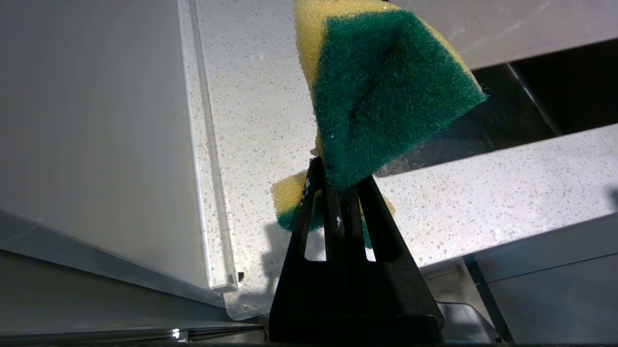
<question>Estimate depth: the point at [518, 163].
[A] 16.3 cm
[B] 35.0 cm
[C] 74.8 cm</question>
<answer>[B]</answer>
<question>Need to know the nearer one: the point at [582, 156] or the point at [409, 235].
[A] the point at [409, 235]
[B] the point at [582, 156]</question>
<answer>[A]</answer>
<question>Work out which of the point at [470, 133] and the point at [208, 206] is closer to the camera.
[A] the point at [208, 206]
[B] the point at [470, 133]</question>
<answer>[A]</answer>
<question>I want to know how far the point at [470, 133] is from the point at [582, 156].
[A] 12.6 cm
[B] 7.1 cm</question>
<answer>[A]</answer>
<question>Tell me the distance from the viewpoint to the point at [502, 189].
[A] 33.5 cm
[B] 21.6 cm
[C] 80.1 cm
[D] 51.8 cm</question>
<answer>[A]</answer>
